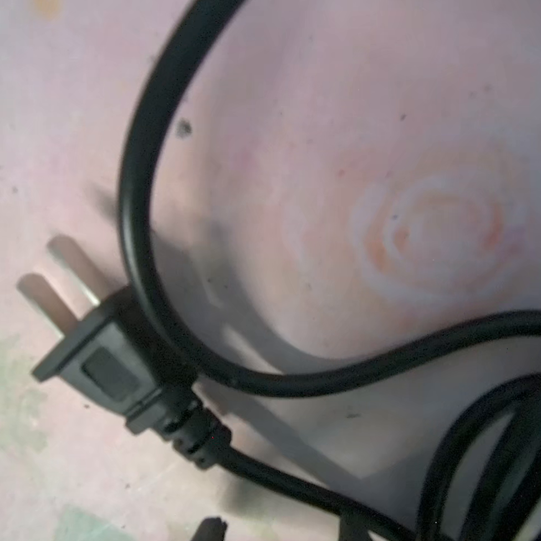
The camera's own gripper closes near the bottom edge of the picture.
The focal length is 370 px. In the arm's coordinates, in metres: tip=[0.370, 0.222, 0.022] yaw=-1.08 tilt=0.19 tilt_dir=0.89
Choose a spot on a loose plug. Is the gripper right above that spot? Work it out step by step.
Loose plug: at (106, 367)
Spot straight below the gripper: (271, 506)
Error right in the image ≈ -0.032 m
Error up in the image ≈ 0.046 m
Image right, in the arm's axes = (cos(yaw), sin(yaw)) = (cos(-1.08), sin(-1.08)) = (0.471, -0.882)
Image up, in the arm's axes = (-sin(yaw), cos(yaw)) = (0.882, 0.471)
Move = error right × image right + error up × image up = -0.032 × (0.471, -0.882) + 0.046 × (0.882, 0.471) = (0.025, 0.050) m
Target = tip + move = (0.370, 0.222) + (0.025, 0.050) = (0.395, 0.272) m
Distance to move = √(0.025² + 0.050²) = 0.056 m
Lined up (within 0.02 m)? 0.056 ≥ 0.02, so no
